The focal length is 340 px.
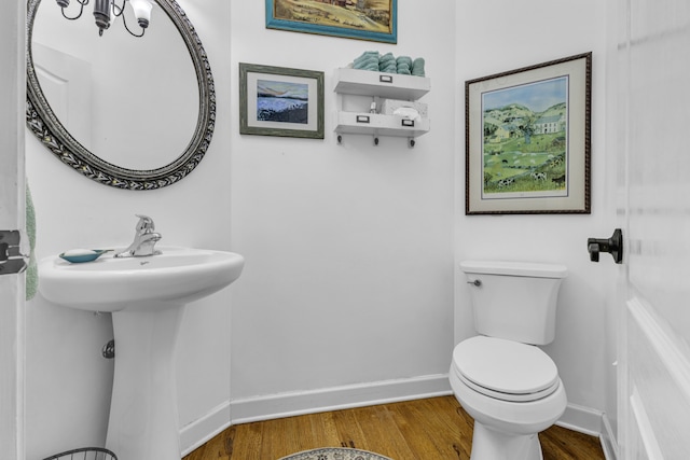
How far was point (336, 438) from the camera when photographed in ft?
5.17

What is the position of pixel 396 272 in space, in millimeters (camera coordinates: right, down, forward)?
(284, 233, 1912)

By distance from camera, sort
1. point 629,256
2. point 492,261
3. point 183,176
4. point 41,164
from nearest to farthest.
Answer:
point 629,256 < point 41,164 < point 183,176 < point 492,261

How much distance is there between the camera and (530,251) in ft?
5.75

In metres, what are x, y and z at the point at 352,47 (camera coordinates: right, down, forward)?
(0.04, -0.98, 1.85)

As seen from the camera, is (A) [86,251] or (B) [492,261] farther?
(B) [492,261]

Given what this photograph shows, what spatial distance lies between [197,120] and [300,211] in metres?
0.63

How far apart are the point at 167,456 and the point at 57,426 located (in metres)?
0.35

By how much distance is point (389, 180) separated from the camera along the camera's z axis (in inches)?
74.5

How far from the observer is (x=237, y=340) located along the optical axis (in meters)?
1.71

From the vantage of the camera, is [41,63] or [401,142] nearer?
[41,63]

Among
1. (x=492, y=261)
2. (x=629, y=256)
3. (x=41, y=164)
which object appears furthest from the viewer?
(x=492, y=261)

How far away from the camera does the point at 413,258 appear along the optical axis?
76.0 inches

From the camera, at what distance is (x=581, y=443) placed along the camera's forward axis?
1.54 m

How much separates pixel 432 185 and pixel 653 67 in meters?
1.58

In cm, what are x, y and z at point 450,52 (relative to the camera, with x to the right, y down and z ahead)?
(60, -101, 195)

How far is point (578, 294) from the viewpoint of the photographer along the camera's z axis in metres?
1.66

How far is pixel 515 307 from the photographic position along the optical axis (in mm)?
1606

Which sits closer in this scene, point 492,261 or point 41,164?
point 41,164

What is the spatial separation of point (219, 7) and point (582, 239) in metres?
2.04

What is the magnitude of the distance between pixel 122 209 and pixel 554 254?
1.92 meters

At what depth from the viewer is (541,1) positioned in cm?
171

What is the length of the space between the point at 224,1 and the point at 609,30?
174 cm
